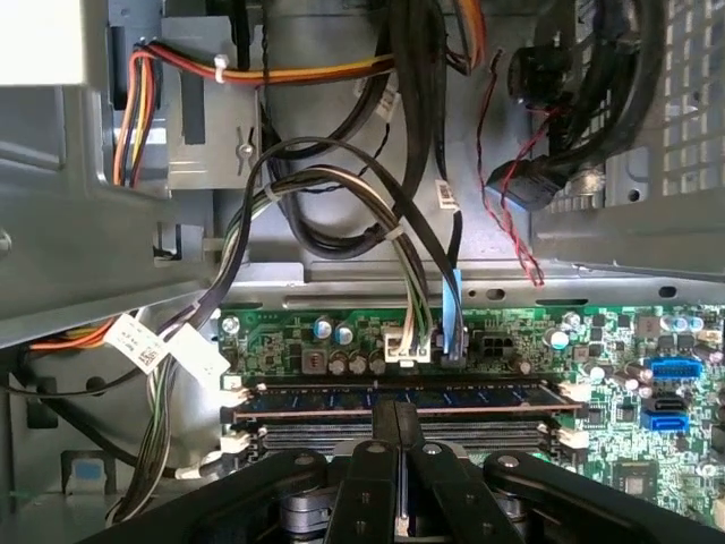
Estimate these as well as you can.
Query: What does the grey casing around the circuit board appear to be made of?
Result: Sheet metal
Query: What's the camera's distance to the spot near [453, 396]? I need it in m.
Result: The spot near [453, 396] has a depth from the camera of 0.187m.
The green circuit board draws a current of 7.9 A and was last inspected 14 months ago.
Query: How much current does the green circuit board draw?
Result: 7.9 A
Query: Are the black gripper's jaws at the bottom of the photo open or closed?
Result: The gripper's jaws look closed, or very nearly so.
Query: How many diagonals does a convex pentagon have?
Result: Five
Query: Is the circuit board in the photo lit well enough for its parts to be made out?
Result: Yes, the board is brightly lit and its parts can be made out.
